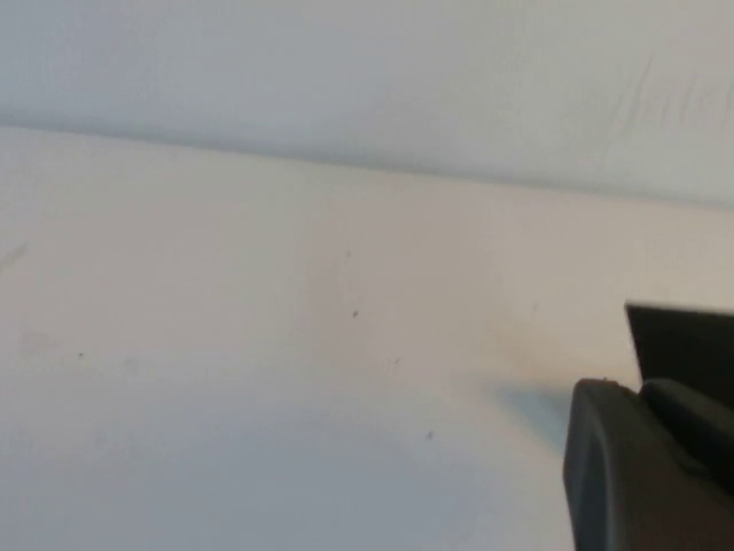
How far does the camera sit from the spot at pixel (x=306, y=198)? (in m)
0.661 metres.
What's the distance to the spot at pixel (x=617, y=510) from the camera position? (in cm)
7.5 centimetres.
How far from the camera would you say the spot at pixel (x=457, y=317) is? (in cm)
49.0 centimetres.
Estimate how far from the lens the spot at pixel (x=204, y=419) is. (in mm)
373 millimetres.
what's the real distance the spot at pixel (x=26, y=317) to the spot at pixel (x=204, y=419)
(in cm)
15.6 centimetres.
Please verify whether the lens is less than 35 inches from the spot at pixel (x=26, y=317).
Yes.
